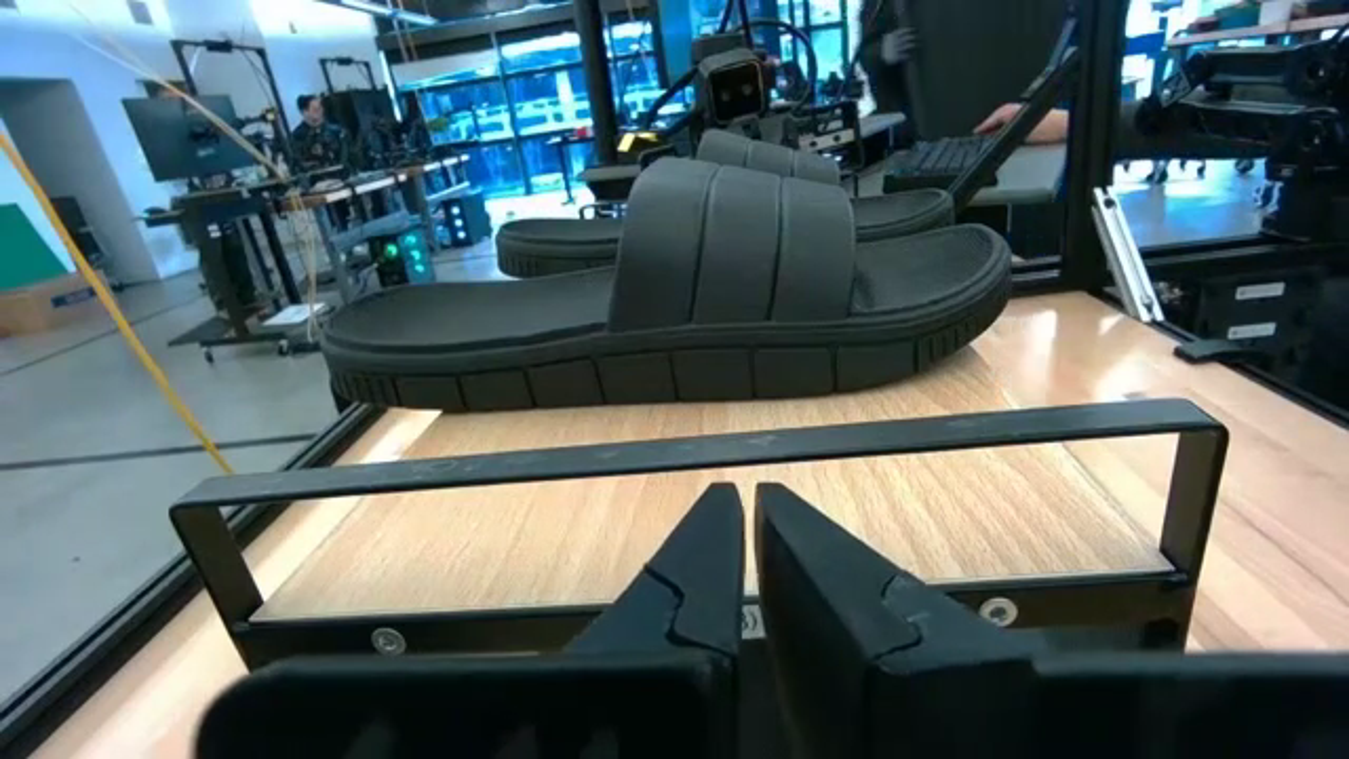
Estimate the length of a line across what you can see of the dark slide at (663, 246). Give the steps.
Physical size ≈ 7.2 cm
Edges: (660, 161), (671, 399)
Size in pixels = √((671 - 660)² + (399 - 161)²) = 238 px
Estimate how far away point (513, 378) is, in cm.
20.1
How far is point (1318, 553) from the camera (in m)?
0.331
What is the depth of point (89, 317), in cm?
467.2
